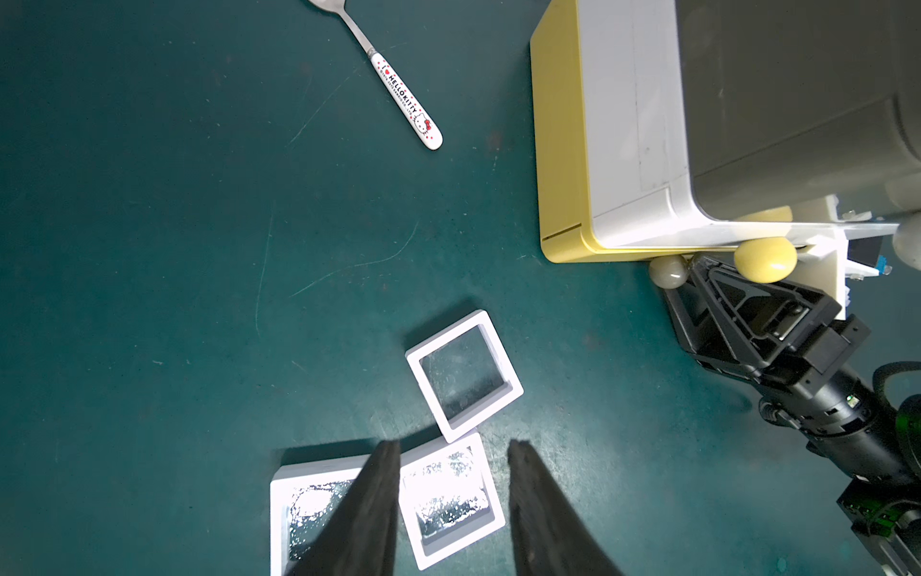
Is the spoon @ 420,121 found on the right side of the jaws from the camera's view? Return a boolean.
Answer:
False
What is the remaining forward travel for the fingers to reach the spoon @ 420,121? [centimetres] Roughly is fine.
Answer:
22
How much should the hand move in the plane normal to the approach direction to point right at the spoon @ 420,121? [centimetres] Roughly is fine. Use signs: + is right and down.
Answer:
-3, -8
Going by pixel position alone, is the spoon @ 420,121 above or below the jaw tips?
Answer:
Above
